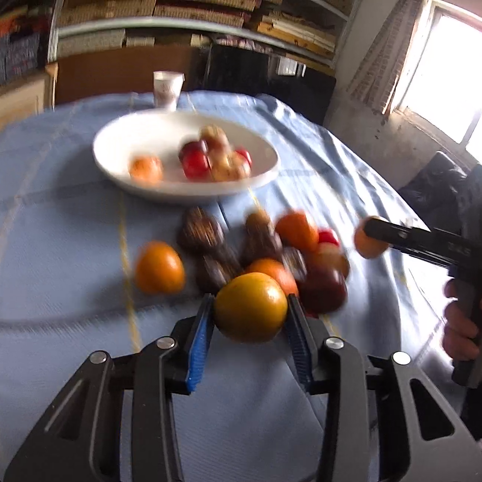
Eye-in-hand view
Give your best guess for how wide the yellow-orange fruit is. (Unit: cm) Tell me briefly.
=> About 3.5 cm.
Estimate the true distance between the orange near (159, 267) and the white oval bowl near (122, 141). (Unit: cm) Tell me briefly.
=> I get 24.4 cm.
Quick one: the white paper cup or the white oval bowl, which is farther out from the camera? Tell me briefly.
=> That's the white paper cup.
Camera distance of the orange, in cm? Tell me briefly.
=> Approximately 15.0 cm.
